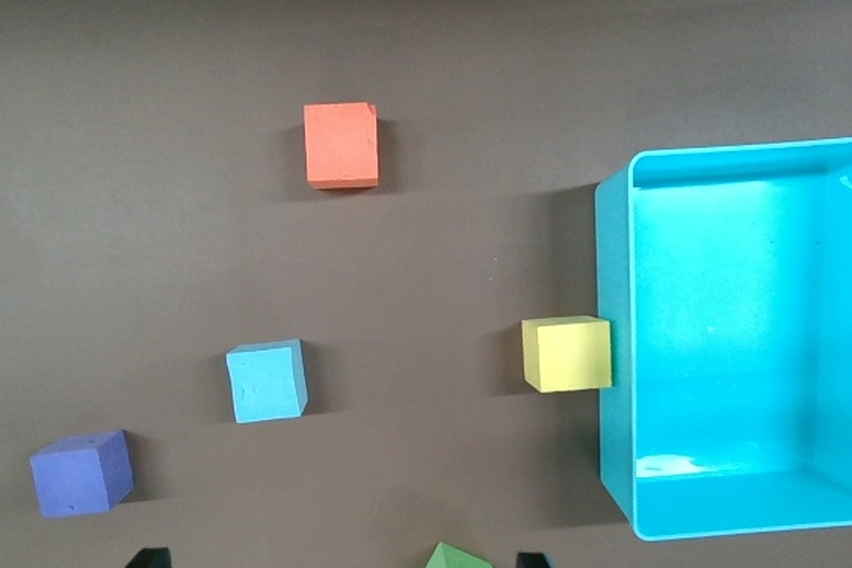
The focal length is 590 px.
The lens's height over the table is 564mm.
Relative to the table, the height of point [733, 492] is 39mm.
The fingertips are 411mm off the table.
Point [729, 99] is 0mm above the table.
